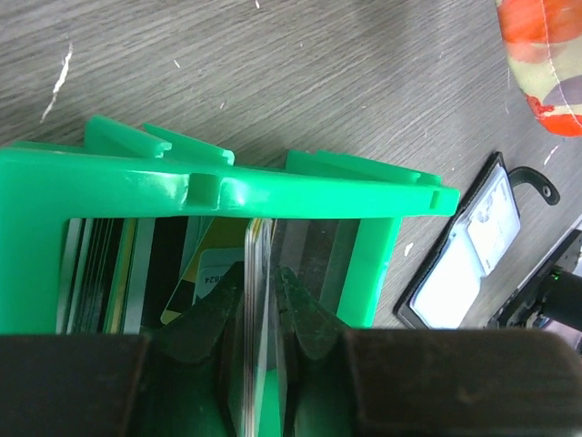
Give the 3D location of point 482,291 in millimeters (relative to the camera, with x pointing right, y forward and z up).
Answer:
(194, 411, -75)

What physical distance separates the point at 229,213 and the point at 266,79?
0.346 feet

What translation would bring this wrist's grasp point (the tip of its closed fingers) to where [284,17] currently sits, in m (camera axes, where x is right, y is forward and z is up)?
(0.009, 0.018, 0.104)

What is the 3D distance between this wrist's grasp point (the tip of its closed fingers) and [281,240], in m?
0.052

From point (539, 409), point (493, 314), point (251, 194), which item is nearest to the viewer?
point (539, 409)

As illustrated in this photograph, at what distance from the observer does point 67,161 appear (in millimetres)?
60

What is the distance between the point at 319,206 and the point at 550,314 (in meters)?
0.518

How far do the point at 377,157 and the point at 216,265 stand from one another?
5.08 inches

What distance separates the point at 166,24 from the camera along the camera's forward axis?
0.137 meters

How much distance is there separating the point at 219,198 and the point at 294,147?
0.118 meters

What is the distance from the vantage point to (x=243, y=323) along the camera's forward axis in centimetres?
11.1

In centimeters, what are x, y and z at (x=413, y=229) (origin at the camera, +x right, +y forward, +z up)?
(8.7, 28.7, -0.8)

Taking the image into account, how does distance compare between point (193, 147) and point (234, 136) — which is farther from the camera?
point (234, 136)

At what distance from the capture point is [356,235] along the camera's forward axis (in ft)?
0.646

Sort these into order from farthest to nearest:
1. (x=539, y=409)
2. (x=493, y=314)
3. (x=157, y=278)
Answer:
(x=493, y=314), (x=157, y=278), (x=539, y=409)

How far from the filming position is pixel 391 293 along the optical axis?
0.970ft

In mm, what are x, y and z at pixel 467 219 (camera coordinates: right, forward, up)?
(138, 317, -1)

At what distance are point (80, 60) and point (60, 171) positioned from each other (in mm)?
83

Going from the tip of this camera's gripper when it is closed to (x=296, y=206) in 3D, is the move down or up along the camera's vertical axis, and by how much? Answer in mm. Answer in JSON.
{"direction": "up", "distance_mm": 22}

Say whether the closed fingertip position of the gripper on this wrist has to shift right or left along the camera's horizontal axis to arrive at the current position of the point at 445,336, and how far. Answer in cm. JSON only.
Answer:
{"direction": "right", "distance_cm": 2.5}

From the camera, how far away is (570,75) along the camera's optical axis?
5.69 inches

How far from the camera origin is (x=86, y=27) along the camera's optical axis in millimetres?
121

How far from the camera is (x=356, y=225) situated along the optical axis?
0.646ft

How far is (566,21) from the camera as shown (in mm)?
134

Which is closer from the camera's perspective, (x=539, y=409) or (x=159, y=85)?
(x=539, y=409)

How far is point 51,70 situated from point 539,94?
17.6 cm

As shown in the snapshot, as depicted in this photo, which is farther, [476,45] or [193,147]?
[476,45]
